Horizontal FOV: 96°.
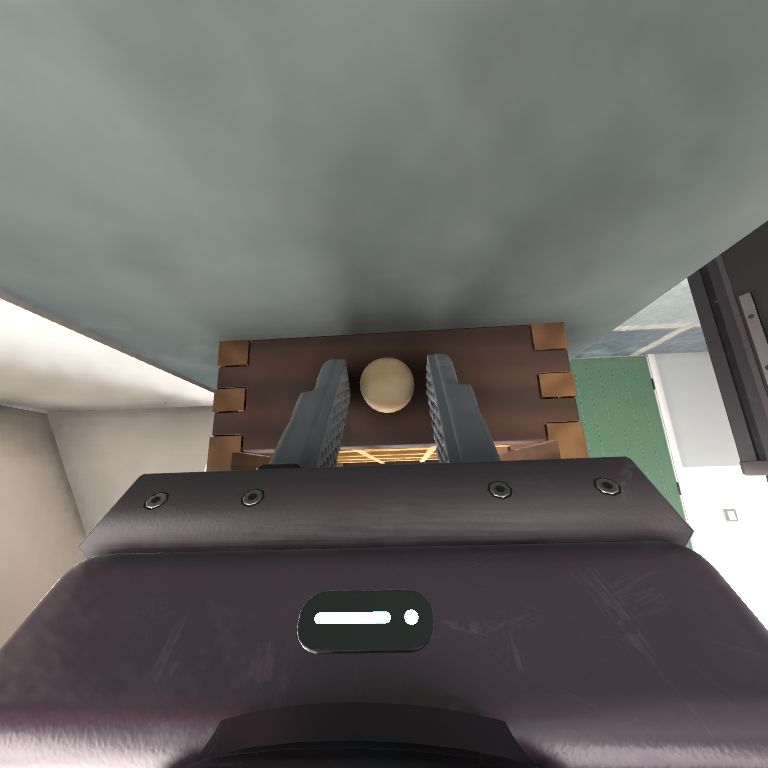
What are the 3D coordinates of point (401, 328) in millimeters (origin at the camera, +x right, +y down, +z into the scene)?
(9, -28, 174)

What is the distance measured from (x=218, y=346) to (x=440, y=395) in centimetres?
13.0

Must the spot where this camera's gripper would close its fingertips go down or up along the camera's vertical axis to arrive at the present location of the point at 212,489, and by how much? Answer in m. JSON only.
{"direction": "down", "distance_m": 0.027}

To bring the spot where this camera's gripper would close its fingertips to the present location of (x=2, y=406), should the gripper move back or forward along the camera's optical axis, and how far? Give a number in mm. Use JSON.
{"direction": "forward", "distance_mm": 146}

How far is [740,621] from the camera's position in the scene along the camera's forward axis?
0.046 m

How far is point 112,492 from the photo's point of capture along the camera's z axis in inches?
11.91

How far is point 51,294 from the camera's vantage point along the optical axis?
133 mm

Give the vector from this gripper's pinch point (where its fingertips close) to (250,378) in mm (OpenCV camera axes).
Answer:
(-70, 1, 12)

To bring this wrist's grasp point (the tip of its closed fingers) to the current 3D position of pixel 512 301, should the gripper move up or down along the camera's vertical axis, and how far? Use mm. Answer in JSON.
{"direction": "up", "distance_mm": 32}

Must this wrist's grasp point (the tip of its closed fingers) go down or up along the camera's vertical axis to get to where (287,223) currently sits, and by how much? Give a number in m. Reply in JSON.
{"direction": "up", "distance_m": 0.043}

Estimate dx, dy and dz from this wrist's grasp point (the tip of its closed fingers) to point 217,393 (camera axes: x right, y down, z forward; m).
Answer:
(-0.086, 0.009, 0.011)

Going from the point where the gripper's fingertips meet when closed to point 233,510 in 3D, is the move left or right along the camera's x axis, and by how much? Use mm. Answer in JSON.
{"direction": "left", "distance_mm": 32}

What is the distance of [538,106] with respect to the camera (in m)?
0.071

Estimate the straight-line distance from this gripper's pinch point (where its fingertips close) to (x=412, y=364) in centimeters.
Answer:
1.6

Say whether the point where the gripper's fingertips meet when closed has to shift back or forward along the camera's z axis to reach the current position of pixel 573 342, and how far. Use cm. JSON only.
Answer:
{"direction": "forward", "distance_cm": 3.6}

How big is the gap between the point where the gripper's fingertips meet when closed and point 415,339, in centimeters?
2.6

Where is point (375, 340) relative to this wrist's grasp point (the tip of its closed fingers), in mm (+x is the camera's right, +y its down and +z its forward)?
(-6, -18, 13)

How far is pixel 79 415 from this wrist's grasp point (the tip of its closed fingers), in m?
0.329

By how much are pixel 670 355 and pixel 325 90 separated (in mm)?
3620

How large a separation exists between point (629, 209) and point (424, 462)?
0.351 meters
